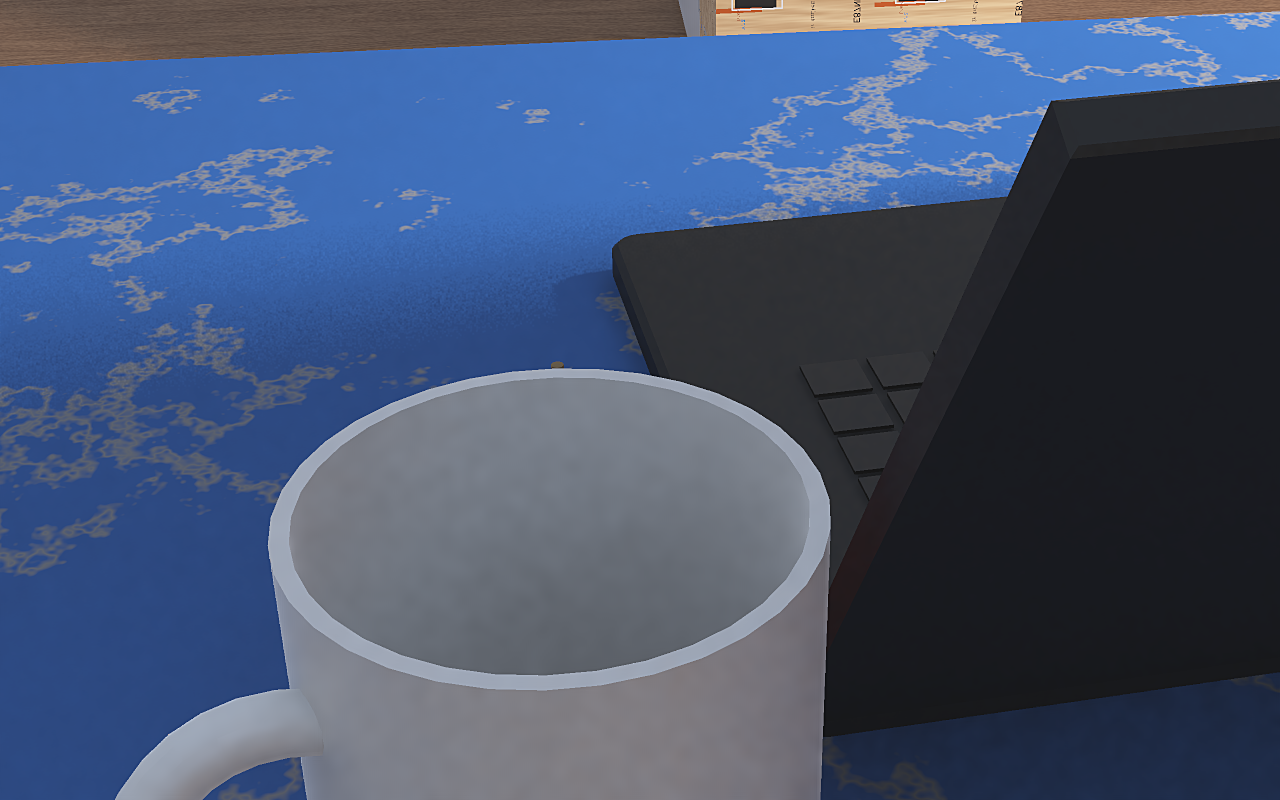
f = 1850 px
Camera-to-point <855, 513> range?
446 mm
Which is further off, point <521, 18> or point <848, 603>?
Point <521, 18>
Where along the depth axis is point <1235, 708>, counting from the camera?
401 mm
